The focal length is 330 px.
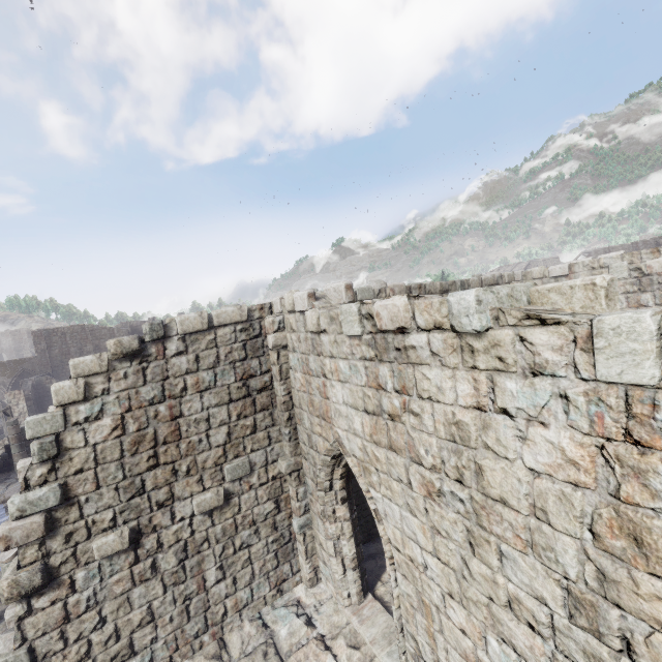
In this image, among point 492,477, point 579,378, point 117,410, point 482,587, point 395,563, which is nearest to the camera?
point 579,378

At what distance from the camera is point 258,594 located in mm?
7559

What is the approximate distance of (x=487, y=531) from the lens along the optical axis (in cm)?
338

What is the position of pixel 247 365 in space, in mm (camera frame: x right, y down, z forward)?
(-1851, 770, 7359)

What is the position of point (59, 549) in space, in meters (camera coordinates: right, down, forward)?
(-4.76, 3.83, 5.80)

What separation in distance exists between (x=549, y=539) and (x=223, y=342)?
6173mm

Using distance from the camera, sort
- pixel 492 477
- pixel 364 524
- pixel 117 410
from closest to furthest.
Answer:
1. pixel 492 477
2. pixel 117 410
3. pixel 364 524

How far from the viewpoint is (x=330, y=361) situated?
5.70 meters

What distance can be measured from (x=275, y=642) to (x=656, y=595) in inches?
286

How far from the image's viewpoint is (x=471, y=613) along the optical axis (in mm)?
3857

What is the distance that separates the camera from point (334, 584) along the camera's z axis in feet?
23.4

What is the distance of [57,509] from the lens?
580 cm

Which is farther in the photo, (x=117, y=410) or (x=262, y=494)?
(x=262, y=494)

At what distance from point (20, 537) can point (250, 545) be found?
415cm

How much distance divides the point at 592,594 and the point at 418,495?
1895mm

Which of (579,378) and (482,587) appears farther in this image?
(482,587)

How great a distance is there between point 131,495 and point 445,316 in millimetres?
6676

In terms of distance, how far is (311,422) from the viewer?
22.3 feet

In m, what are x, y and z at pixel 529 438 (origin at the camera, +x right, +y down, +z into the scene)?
(1.70, 0.92, 2.84)

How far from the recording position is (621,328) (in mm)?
2145

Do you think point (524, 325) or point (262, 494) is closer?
point (524, 325)

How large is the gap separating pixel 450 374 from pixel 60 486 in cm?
679

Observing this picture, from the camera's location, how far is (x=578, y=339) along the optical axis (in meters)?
2.43
